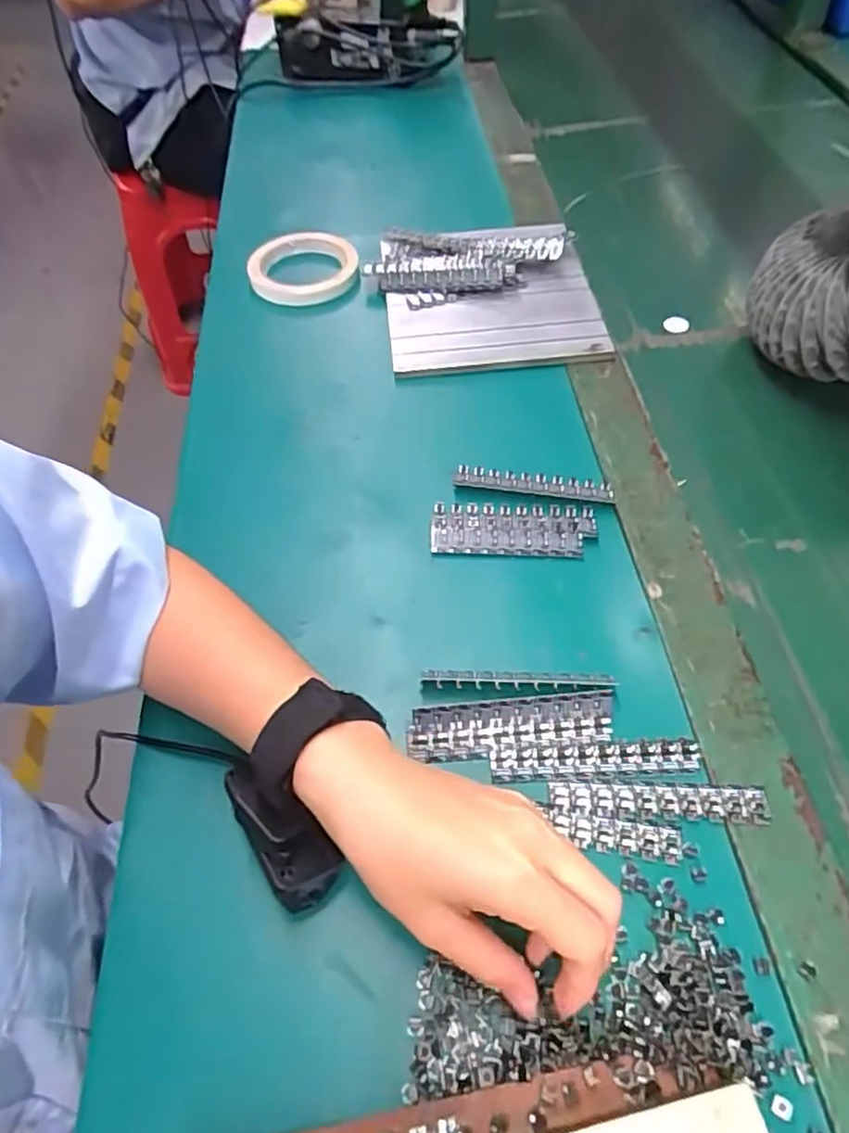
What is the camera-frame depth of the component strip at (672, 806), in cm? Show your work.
Edge pixels: (548, 798), (768, 806)
Real size parallel to the image plane ≈ 11.3 cm
Size in pixels = √((768 - 548)² + (806 - 798)²) = 220 px
Focal length ≈ 660 px
Depth = focal length · real size / size in pixels = 660 · 11.3 / 220 = 33.9 cm
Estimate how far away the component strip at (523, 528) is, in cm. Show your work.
Edge pixels: (430, 528), (597, 533)
Real size parallel to the image plane ≈ 11.1 cm
Size in pixels = √((597 - 430)² + (533 - 528)²) = 167 px
Depth = focal length · real size / size in pixels = 660 · 11.1 / 167 = 43.9 cm
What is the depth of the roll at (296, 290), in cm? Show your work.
Edge pixels: (246, 273), (359, 265)
Real size parallel to the image plane ≈ 10.7 cm
Size in pixels = √((359 - 246)² + (273 - 265)²) = 113 px
Depth = focal length · real size / size in pixels = 660 · 10.7 / 113 = 62.5 cm
